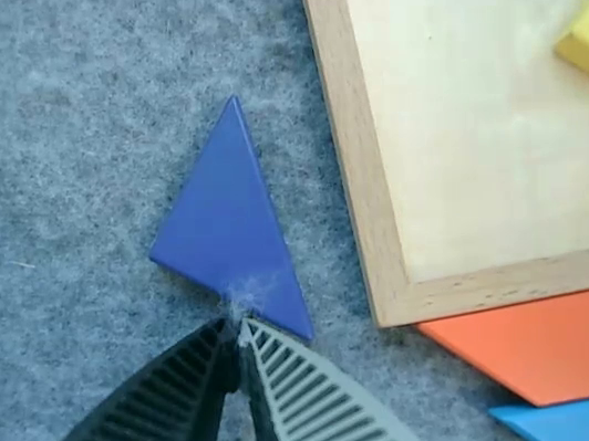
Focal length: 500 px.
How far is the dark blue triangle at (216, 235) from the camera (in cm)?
12.4
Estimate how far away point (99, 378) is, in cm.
13.0
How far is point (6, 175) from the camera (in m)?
0.14
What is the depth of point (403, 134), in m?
0.13
